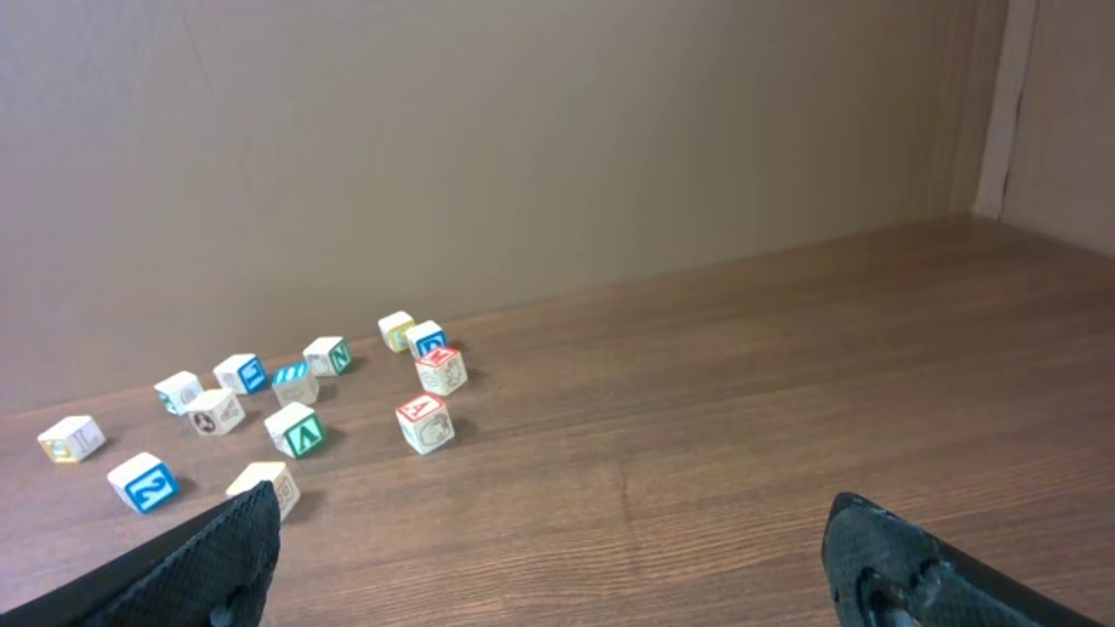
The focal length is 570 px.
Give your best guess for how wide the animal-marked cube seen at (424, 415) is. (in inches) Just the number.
1.4
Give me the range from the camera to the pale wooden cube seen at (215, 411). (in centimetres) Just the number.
49.9
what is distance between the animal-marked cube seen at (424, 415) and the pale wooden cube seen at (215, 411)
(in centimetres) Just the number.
21.9
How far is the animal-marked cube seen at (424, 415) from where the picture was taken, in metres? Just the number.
0.421
